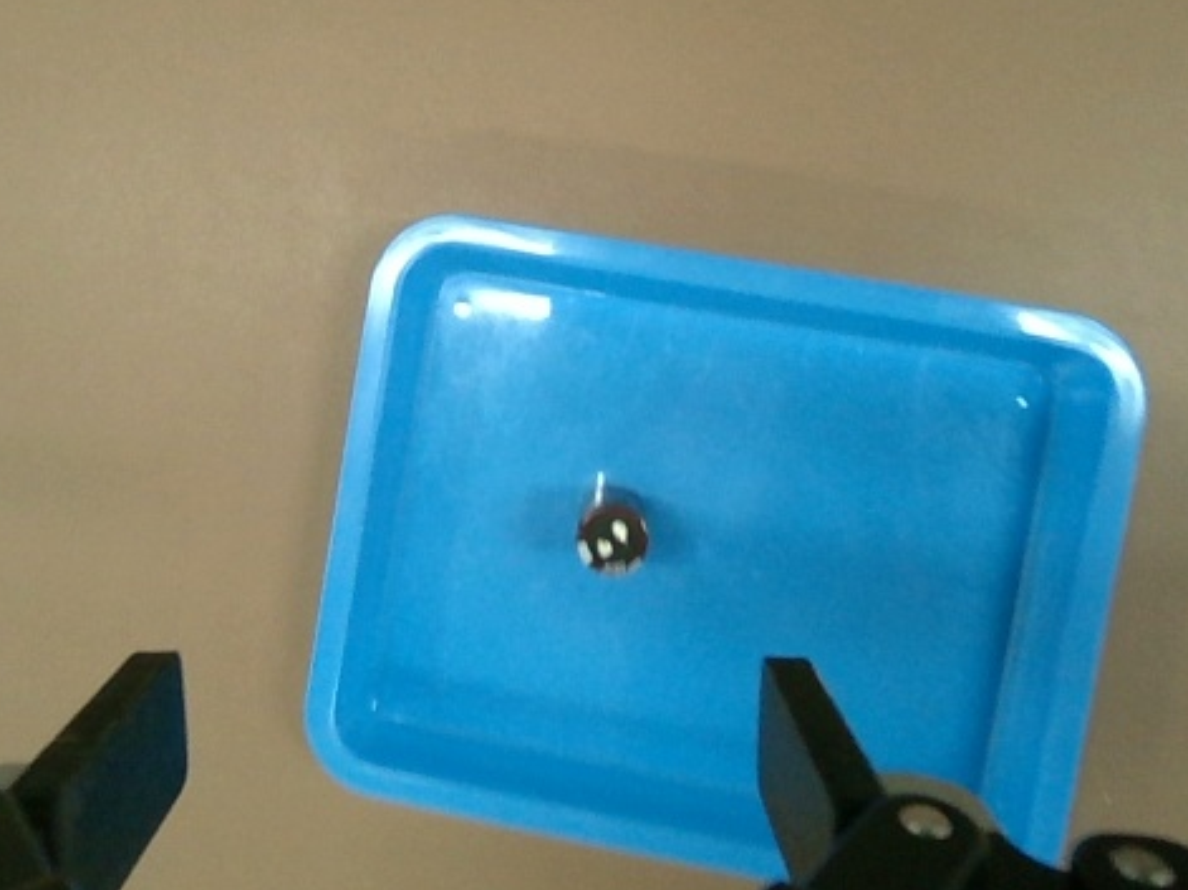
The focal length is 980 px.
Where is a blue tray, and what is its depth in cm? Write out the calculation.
Location: (881, 475)
Edge pixels: (338, 500), (1102, 626)
Span in the image = √((1102 − 338)² + (626 − 500)²) = 774 px
Physical span ≈ 33.2 cm
Distance = focal length × physical span ÷ span in the image = 980 × 33.2 ÷ 774 = 42.0 cm
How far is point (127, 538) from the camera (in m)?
0.472
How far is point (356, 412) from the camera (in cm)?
43.2
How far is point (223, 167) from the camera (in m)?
0.463
